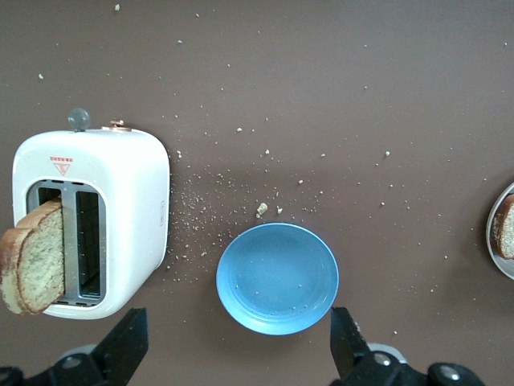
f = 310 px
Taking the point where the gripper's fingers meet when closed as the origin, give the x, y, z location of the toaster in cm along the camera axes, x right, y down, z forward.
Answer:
(-15.1, -8.7, 16.6)
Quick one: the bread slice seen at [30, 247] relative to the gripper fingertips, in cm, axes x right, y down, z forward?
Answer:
(-21.4, -1.2, 13.9)
